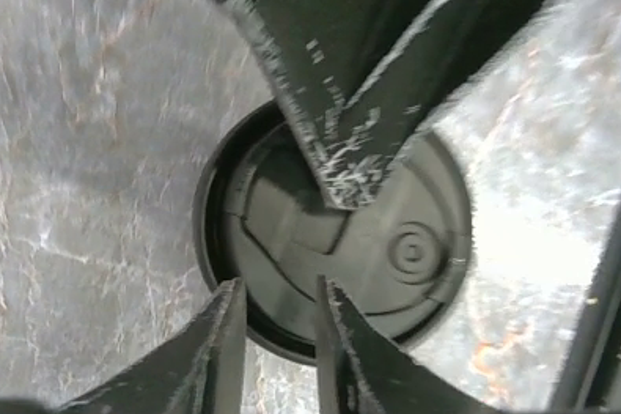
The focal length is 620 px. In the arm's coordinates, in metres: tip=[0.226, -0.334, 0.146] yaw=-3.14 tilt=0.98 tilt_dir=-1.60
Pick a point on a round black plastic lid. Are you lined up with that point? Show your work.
Round black plastic lid: pixel (396, 254)
Spot straight below the gripper: (275, 291)
Error right in the image ≈ 0.036 m
Error up in the image ≈ 0.011 m
Image right, in the arm's axes = (cos(yaw), sin(yaw)) = (cos(-3.14), sin(-3.14)) = (-1.000, -0.002)
Image up, in the arm's axes = (-sin(yaw), cos(yaw)) = (0.002, -1.000)
Move = error right × image right + error up × image up = 0.036 × (-1.000, -0.002) + 0.011 × (0.002, -1.000) = (-0.036, -0.011) m
Goal = tip + move = (0.226, -0.334) + (-0.036, -0.011) = (0.190, -0.345) m
Length of the move = √((-0.036)² + (-0.011)²) = 0.038 m
Lined up (within 0.02 m)? 0.038 ≥ 0.02, so no
